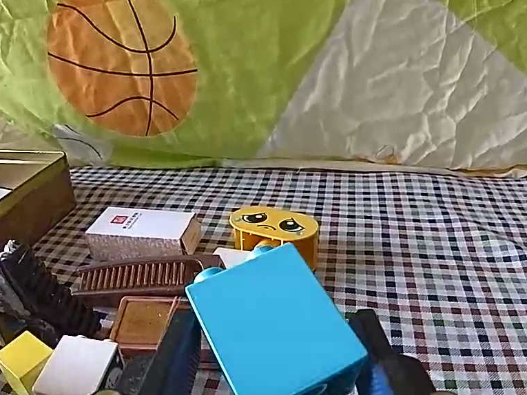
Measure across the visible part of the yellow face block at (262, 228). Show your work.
Real size ≈ 6.4 cm
Endpoints: (228, 219), (318, 244)
Size in pixels = √((318 - 228)² + (244 - 219)²) = 93 px
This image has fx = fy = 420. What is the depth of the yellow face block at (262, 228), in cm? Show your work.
Distance = focal length · real size / size in pixels = 420 · 6.4 / 93 = 28.9 cm
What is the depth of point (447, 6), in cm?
33.7
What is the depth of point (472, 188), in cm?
38.9
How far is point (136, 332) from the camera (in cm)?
21.4
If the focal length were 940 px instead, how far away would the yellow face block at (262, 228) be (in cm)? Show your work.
Distance = focal length · real size / size in pixels = 940 · 6.4 / 93 = 64.7 cm
